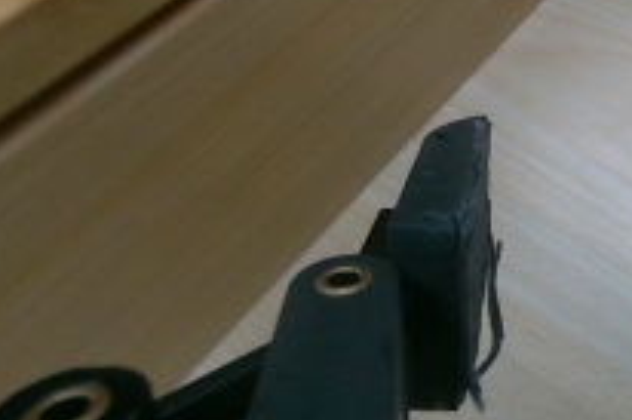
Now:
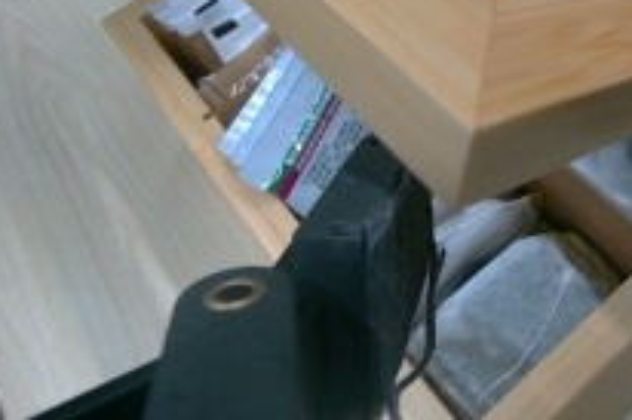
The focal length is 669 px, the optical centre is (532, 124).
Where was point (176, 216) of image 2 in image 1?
out of view
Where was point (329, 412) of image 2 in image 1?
on the gripper
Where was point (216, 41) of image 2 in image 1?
out of view
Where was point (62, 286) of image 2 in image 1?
out of view
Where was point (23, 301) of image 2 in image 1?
out of view
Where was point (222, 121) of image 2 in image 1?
out of view
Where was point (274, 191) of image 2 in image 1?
out of view
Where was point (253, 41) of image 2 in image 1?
out of view
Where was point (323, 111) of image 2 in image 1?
out of view
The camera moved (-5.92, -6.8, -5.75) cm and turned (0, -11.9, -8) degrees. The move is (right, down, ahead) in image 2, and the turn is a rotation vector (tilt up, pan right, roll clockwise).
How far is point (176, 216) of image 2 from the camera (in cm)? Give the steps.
Same point in image 1: out of view, so can't triangulate
Depth by eye: about 29.0 cm
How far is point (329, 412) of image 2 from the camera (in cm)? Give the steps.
Same point in image 1: it moves with the camera, so can't triangulate
Depth by eye: about 7.3 cm
